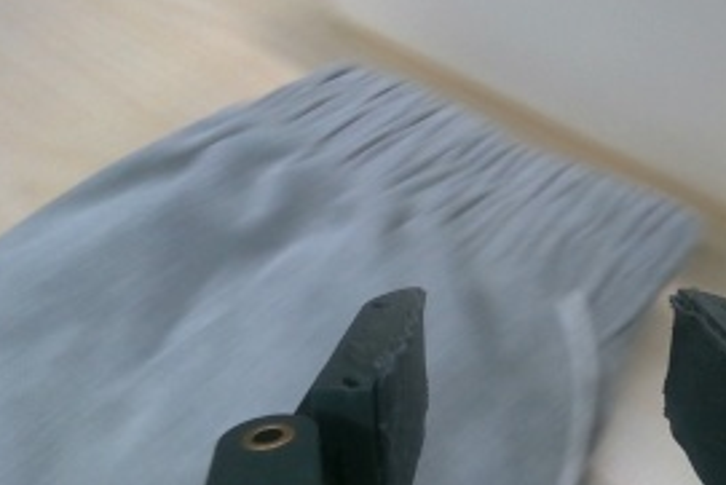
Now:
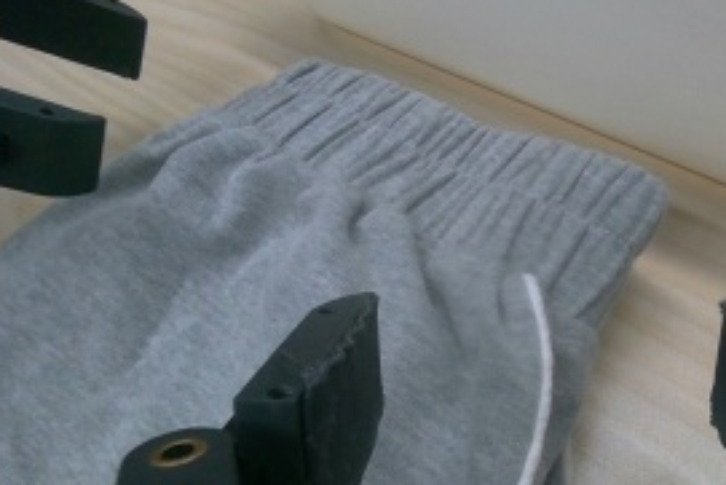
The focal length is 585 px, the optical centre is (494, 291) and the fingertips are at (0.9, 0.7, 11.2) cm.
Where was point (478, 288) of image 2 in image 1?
[516, 301]
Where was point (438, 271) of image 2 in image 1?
[476, 283]
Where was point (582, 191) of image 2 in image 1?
[627, 215]
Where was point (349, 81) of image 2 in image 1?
[387, 88]
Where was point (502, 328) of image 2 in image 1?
[540, 342]
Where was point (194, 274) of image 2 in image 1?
[229, 262]
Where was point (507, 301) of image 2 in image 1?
[545, 315]
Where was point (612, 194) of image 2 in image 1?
[653, 220]
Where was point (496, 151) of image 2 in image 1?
[537, 170]
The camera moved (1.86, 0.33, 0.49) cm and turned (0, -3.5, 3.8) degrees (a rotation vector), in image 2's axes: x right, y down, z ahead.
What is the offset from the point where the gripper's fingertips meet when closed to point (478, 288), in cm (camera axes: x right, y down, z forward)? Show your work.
In image 1: (516, 301)
Lens distortion: small
Without the rotation = (516, 301) rotated by (0, 3.5, -3.8) degrees = (553, 298)
Parallax in x = 553 - 478 = 75 px
Pixels from centre = 553 - 494 = 59 px
Depth = (focal length * move right - pixels from centre * move ahead) / parallax = (585 * 1.86 - 59 * 0.49) / 75 = (1088.1 - 28.91) / 75 = 1059.19 / 75 = 14.1 cm
Right of the camera = (x - centre x) * depth / focal length = (478 - 494) * 14.1 / 585 = -0.4 cm
Down from the camera = (y - centre y) * depth / focal length = (288 - 291) * 14.1 / 585 = -0.1 cm
Offset = (right, down, depth) - fingertips = (-0.4, -0.1, 14.1) - (0.9, 0.7, 11.2) = (-1.3, -0.8, 2.9) cm
If I closed now, would that point be between the fingertips? no
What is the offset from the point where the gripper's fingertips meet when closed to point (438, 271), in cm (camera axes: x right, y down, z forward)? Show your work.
In image 1: (476, 283)
Lens distortion: small
Without the rotation = (476, 283) rotated by (0, 3.5, -3.8) degrees = (511, 283)
Parallax in x = 511 - 438 = 73 px
Pixels from centre = 511 - 494 = 17 px
Depth = (focal length * move right - pixels from centre * move ahead) / parallax = (585 * 1.86 - 17 * 0.49) / 73 = (1088.1 - 8.33) / 73 = 1079.77 / 73 = 14.8 cm
Right of the camera = (x - centre x) * depth / focal length = (438 - 494) * 14.8 / 585 = -1.4 cm
Down from the camera = (y - centre y) * depth / focal length = (271 - 291) * 14.8 / 585 = -0.5 cm
Offset = (right, down, depth) - fingertips = (-1.4, -0.5, 14.8) - (0.9, 0.7, 11.2) = (-2.3, -1.2, 3.6) cm
If I closed now, would that point be between the fingertips? no
